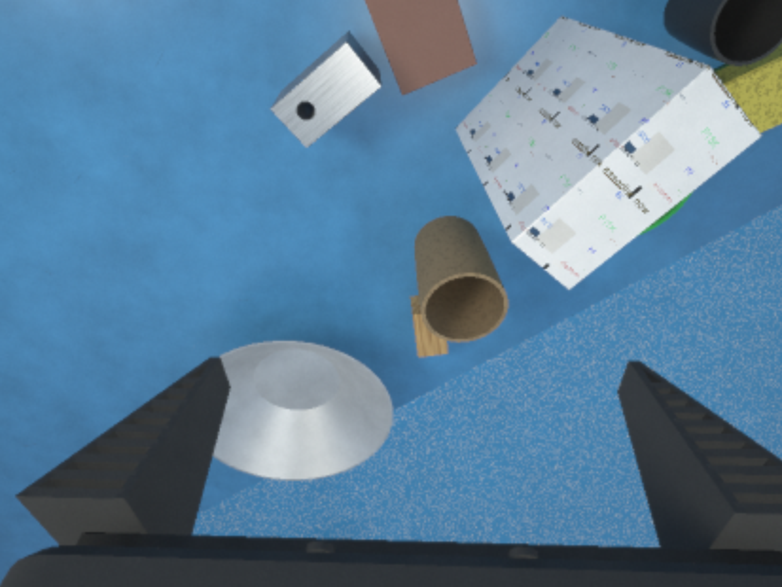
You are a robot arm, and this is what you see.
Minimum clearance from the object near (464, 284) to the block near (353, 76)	13.7 cm
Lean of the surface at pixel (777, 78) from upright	90 deg
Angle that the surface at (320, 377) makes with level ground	0 deg
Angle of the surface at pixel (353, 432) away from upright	47 deg
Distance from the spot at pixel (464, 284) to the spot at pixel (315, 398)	24.1 cm
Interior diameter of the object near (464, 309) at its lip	6.5 cm
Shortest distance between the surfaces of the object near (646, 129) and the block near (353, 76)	8.2 cm
